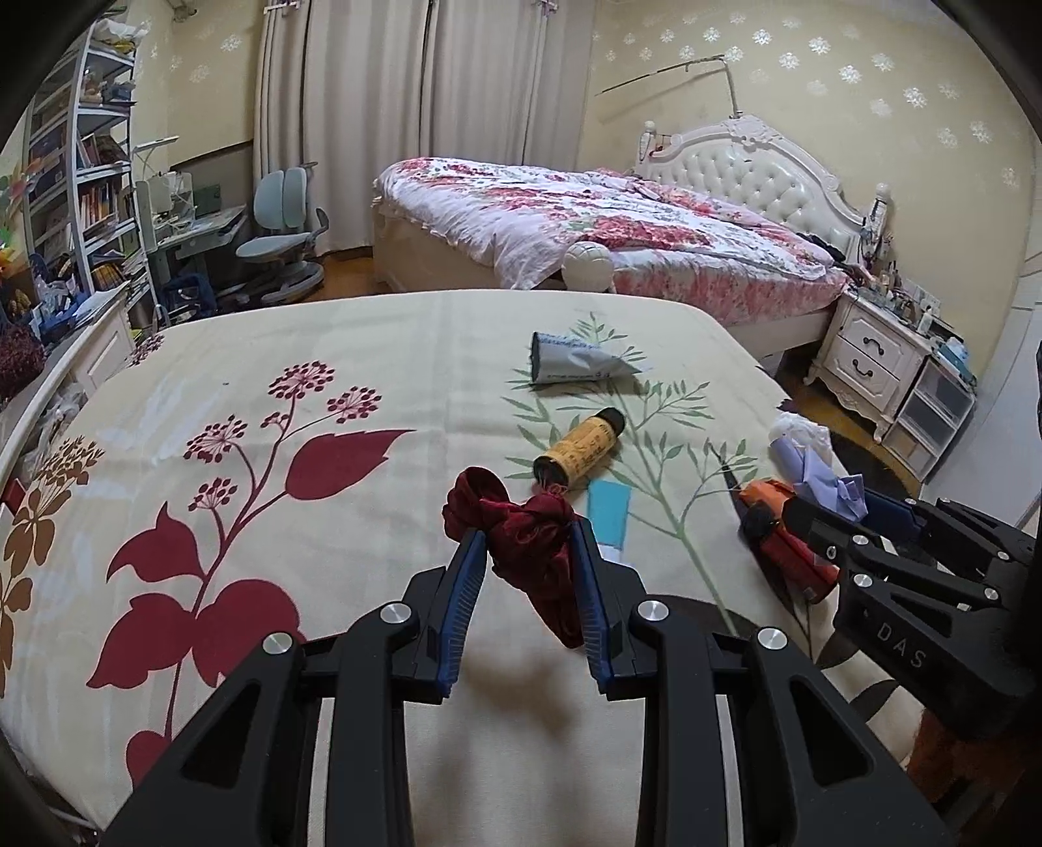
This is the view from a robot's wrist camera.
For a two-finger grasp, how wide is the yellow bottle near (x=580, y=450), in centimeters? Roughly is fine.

2 cm

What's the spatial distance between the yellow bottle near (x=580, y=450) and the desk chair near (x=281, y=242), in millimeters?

2328 mm

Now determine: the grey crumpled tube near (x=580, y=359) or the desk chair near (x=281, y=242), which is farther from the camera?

the desk chair

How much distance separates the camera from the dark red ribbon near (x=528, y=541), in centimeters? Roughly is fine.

11 cm

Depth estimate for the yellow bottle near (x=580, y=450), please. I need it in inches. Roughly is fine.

8 in

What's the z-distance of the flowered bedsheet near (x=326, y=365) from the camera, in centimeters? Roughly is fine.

30 cm

